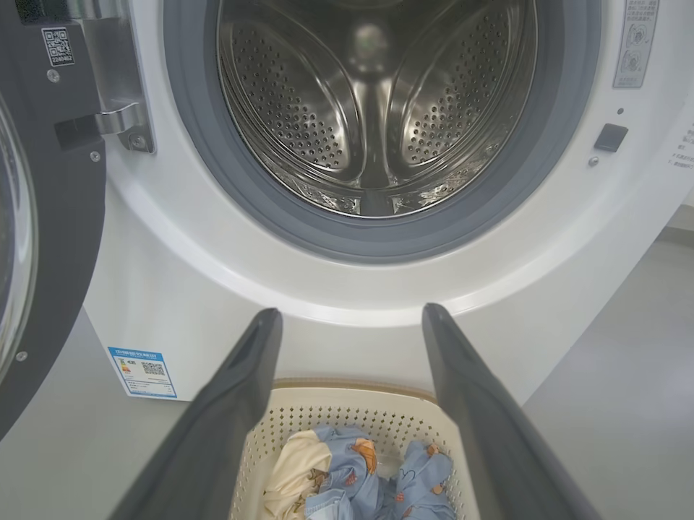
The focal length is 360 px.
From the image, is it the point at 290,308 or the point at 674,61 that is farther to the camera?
the point at 290,308

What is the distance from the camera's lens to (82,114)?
23.0cm

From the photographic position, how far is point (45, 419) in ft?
1.577

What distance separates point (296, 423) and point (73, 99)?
402 mm

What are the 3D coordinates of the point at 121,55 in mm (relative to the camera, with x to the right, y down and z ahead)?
(-148, -134, 231)

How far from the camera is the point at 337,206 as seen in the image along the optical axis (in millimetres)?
361

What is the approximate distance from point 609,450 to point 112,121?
2.474ft

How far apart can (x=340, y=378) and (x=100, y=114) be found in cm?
36.6

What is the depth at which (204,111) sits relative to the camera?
0.885 ft

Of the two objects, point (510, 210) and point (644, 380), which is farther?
point (644, 380)

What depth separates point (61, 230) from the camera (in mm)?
237

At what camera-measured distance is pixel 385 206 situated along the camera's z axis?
36.3 centimetres

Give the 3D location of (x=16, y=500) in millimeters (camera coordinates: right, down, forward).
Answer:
(-377, 275, 404)

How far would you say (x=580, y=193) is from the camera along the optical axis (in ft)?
1.019

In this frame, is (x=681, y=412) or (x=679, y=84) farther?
(x=681, y=412)

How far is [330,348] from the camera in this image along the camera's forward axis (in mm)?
424

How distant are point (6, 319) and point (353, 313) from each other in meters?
0.285

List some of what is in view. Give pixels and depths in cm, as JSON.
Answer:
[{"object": "washing machine door", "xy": [66, 253], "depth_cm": 24.6}]
